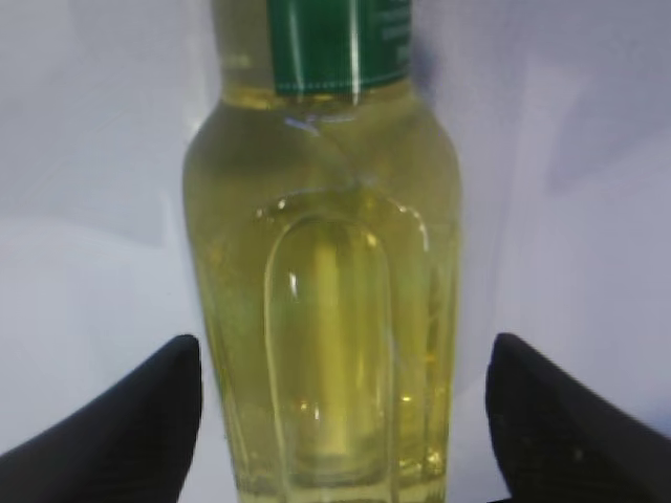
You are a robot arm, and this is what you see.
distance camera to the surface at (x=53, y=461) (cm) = 7.0
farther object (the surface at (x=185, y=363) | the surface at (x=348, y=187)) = surface at (x=348, y=187)
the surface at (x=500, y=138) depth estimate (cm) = 15.5
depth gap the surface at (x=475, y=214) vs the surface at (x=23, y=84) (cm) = 2.7
